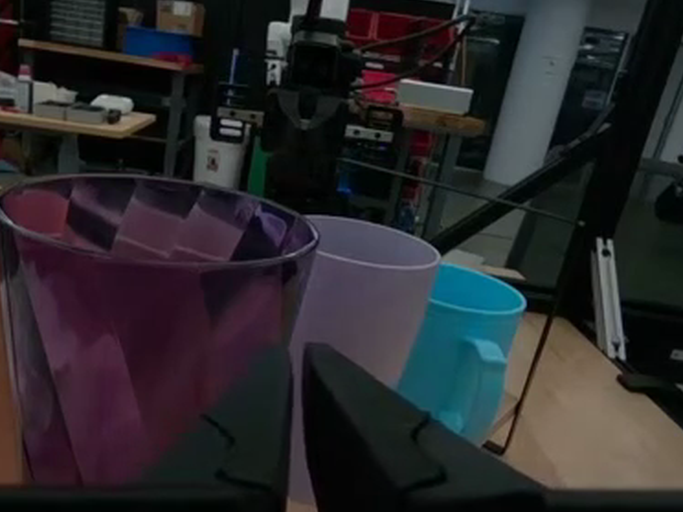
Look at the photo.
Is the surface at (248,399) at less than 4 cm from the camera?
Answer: no
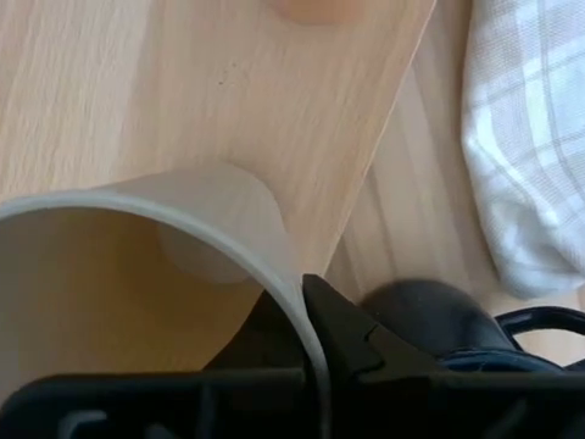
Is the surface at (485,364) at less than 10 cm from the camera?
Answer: no
